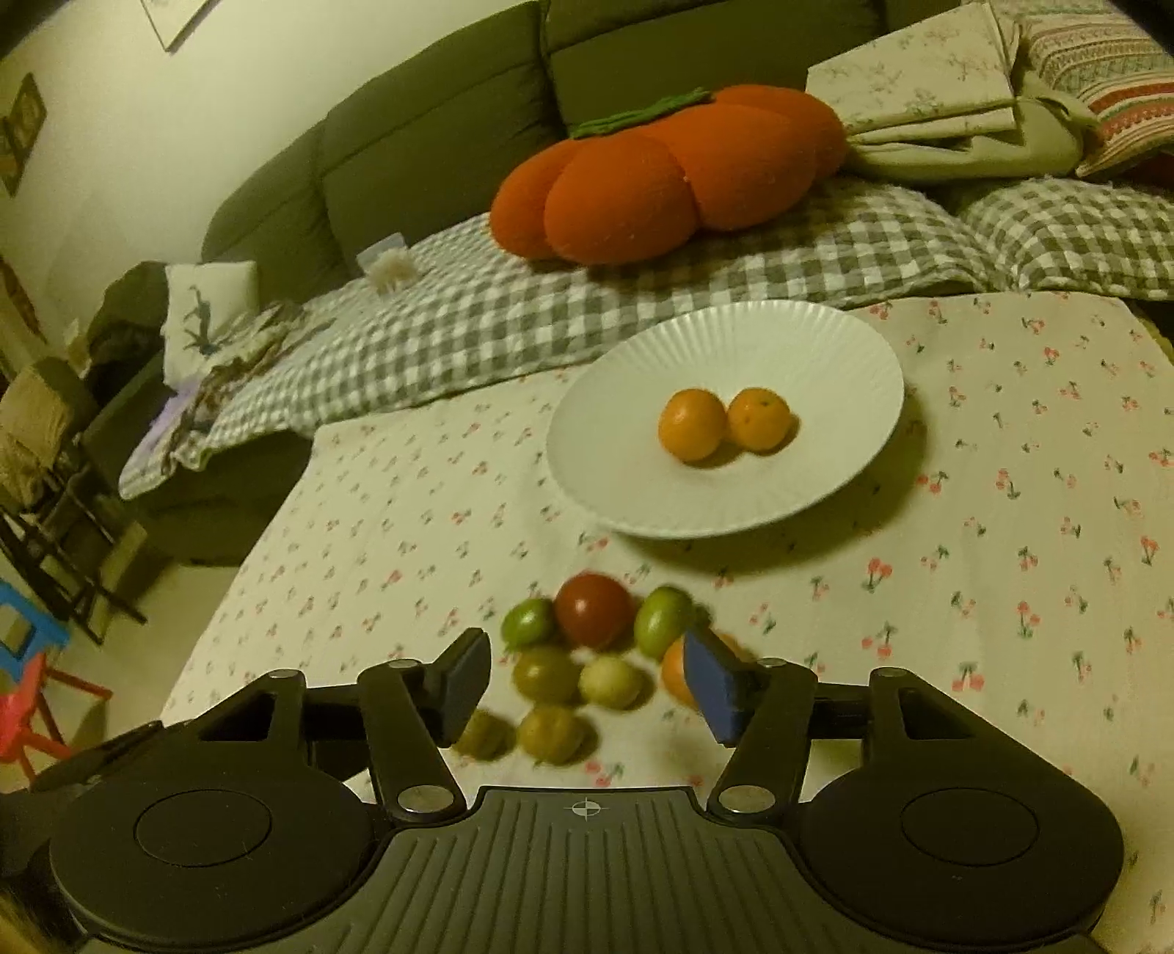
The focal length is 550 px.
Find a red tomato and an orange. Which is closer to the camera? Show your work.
Red tomato: at (593, 607), depth ≈ 24.9 cm
Orange: at (690, 428), depth ≈ 29.3 cm
Comparison: 24.9 < 29.3
Closer: red tomato
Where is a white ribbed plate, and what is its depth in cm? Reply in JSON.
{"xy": [817, 356], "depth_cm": 31.0}
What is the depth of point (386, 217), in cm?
94.4
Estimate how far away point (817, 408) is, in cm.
29.2
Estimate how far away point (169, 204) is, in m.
1.180
